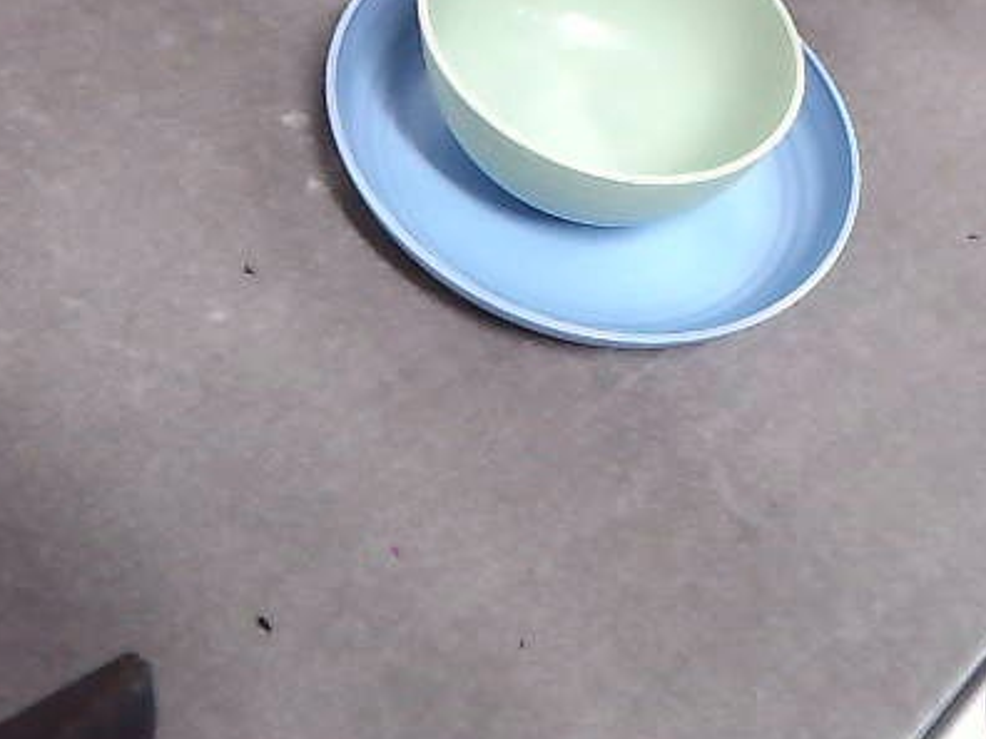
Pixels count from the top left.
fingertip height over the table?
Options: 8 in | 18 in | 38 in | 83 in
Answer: 8 in
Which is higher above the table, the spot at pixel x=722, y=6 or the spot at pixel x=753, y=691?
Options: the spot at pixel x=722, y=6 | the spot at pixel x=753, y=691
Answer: the spot at pixel x=722, y=6
